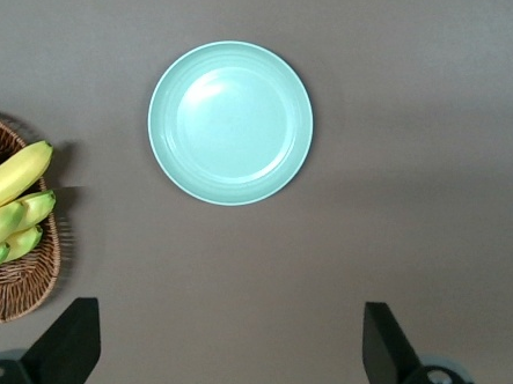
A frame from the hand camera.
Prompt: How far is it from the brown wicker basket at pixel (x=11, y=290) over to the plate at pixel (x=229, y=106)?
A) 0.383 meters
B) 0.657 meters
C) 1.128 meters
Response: A

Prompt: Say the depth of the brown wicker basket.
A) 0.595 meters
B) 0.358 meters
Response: A

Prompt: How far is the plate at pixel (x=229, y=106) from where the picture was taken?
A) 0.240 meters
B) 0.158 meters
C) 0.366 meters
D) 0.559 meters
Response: D

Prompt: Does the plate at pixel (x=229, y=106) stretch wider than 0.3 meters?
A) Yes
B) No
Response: B

